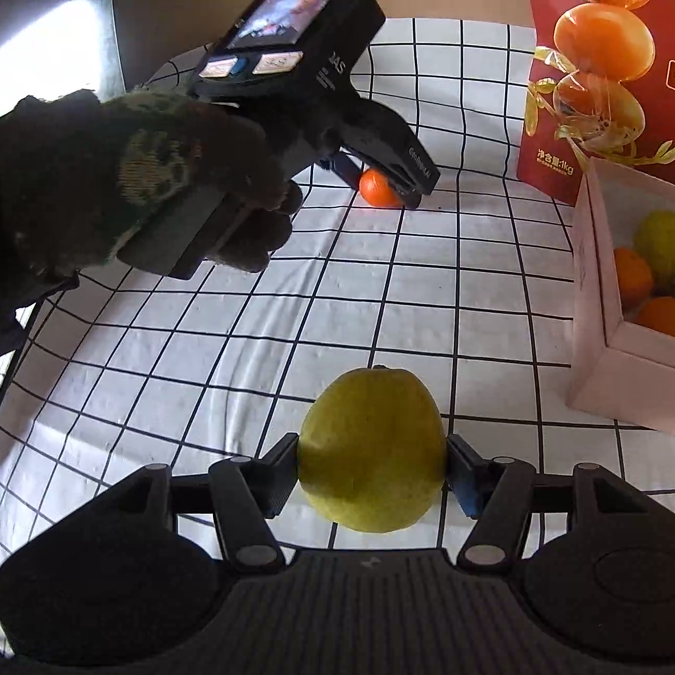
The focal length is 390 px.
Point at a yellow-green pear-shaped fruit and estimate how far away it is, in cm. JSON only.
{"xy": [372, 449], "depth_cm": 11.0}
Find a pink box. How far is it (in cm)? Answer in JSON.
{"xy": [642, 383], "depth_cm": 15.6}
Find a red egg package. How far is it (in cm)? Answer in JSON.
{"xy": [652, 93], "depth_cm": 19.4}
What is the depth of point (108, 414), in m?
0.21
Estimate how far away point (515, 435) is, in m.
0.18
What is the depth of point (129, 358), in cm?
23.4
